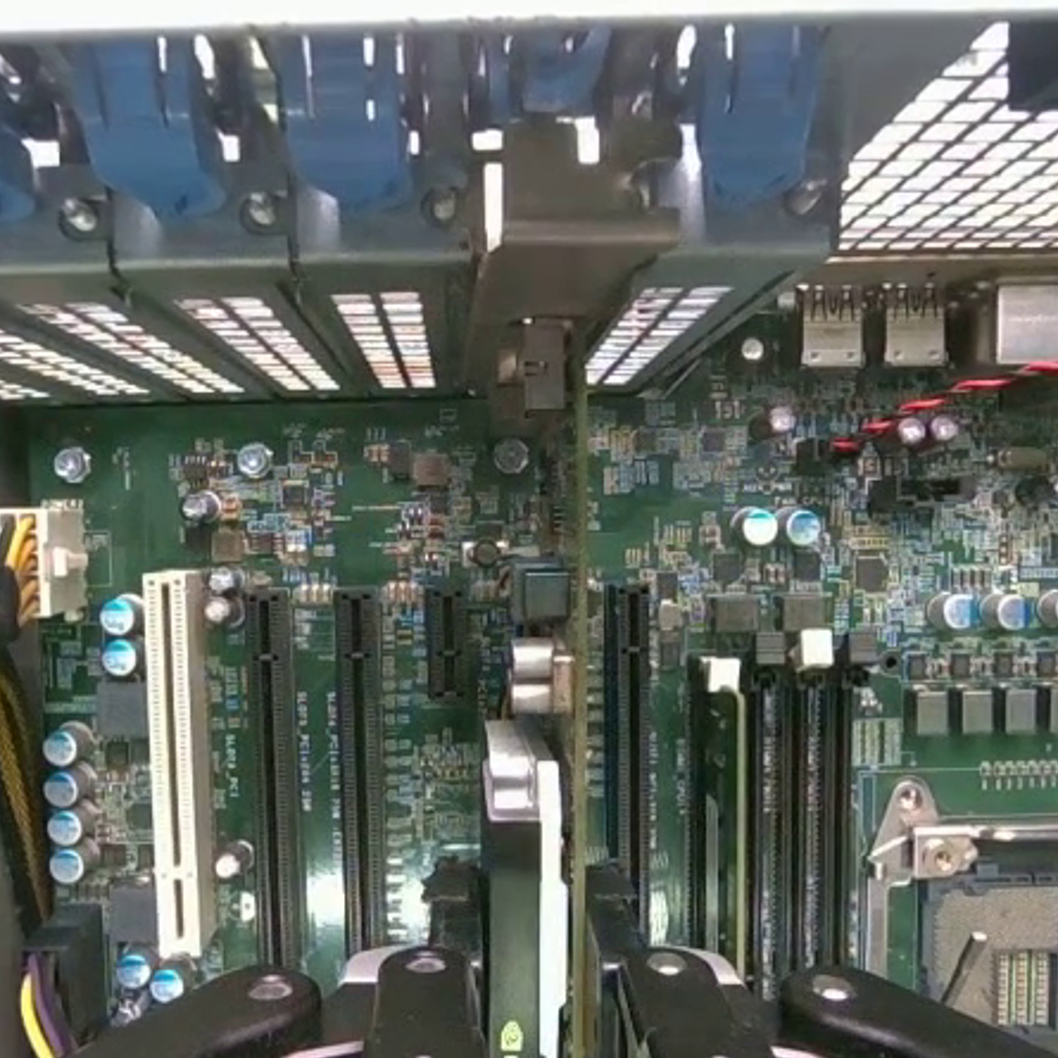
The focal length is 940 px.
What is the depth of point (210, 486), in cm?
21.5
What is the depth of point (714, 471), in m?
0.216
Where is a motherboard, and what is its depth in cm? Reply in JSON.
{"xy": [902, 671], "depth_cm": 21.8}
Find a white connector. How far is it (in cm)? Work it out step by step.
Pixel: (174, 593)
Opposite edges: (173, 571), (186, 954)
Apparent span = sqrt((186 - 173)^2 + (954 - 571)^2) = 383 px
True span ≈ 8.5 cm
Distance = focal length * true span / apparent span = 940 * 8.5 / 383 = 20.9 cm
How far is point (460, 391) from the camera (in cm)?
20.6
